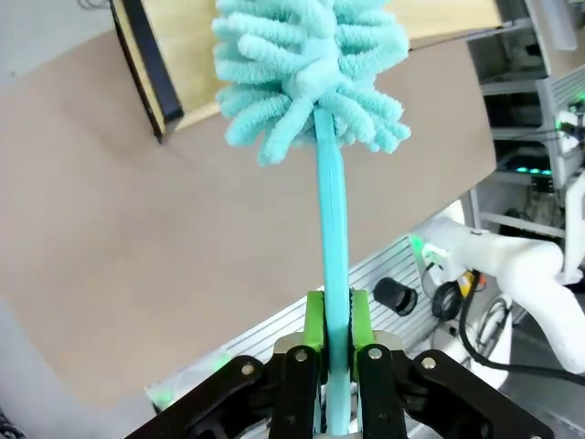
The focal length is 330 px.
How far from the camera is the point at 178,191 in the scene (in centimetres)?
51.9

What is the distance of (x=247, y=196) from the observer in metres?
0.568

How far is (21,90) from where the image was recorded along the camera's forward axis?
0.370 m

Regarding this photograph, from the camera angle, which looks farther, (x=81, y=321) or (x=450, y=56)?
(x=450, y=56)

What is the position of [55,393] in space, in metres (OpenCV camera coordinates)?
(-1.080, 0.764, 1.078)

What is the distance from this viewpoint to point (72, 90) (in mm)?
412

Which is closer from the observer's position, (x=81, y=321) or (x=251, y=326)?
(x=81, y=321)

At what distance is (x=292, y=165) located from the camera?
590 millimetres

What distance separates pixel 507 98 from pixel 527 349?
231.1 centimetres

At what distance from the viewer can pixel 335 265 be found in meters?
0.123

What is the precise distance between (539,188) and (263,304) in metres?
1.757

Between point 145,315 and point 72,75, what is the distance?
428 mm

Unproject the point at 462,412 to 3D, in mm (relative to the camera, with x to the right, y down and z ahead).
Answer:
(49, 54, 77)

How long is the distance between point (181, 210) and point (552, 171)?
1.855m

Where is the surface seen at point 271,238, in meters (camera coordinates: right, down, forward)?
(-0.041, 0.024, 0.601)

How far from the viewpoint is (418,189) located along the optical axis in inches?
28.43

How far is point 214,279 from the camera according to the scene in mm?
573

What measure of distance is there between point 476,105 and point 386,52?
0.817 metres

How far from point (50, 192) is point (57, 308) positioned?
0.663ft

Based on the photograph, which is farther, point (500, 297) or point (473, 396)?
point (500, 297)

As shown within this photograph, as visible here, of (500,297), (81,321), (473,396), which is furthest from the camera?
(500,297)

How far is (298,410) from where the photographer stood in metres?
0.083

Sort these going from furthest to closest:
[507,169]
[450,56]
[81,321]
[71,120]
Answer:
[507,169] > [450,56] > [81,321] > [71,120]
